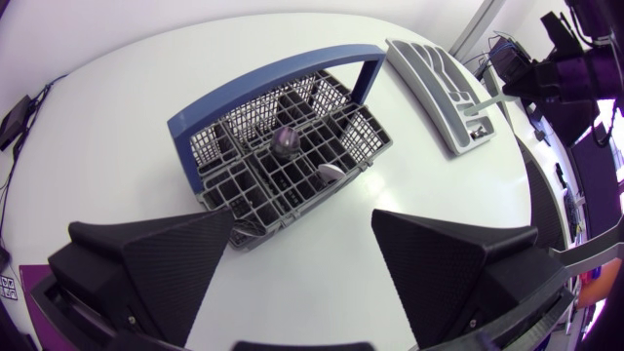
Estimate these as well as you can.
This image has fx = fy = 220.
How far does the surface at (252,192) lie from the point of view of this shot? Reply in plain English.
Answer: Relative to the camera, the surface at (252,192) sits at a depth of 20.1 centimeters.
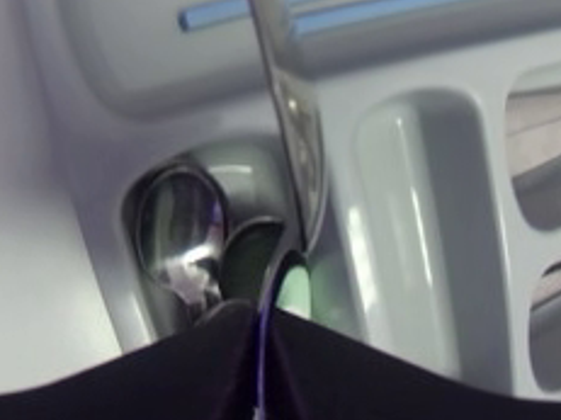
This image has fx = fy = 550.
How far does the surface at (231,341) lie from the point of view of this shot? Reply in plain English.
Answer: Relative to the camera, the surface at (231,341) sits at a depth of 8.0 centimeters.
